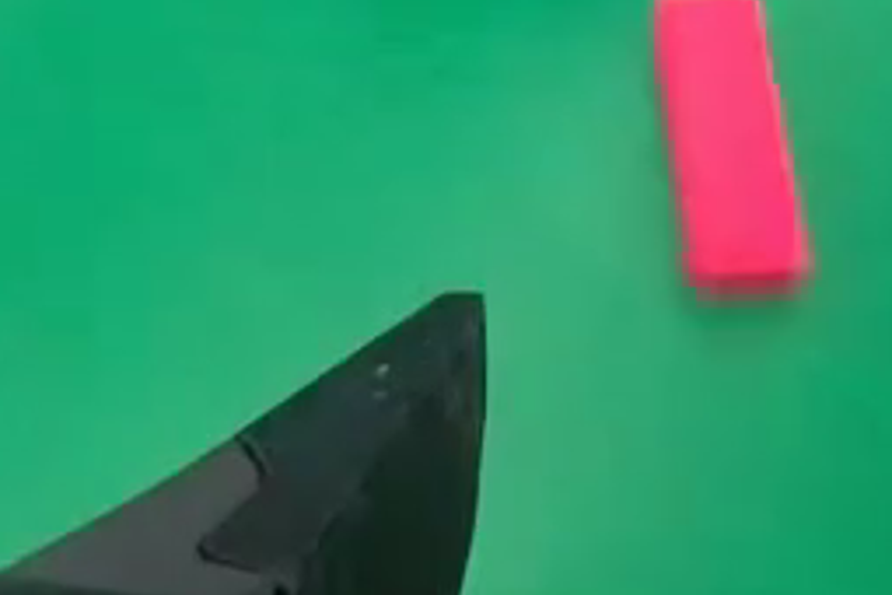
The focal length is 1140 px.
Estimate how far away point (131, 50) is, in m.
0.280
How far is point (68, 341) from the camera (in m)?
0.244
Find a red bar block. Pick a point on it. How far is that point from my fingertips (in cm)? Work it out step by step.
Where the fingertips would meet: at (712, 362), depth ≈ 11.0 cm
Red bar block: at (725, 138), depth ≈ 26.2 cm
Ahead = object depth - fingertip depth = 26.2 - 11.0 = 15.2 cm
Right of the fingertips ≈ 1.7 cm
Down from the fingertips ≈ -2.5 cm
Distance = sqrt(ahead^2 + right^2 + down^2) = sqrt(15.2^2 + 1.7^2 + (-2.5)^2) = 15.5 cm
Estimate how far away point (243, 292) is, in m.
0.252
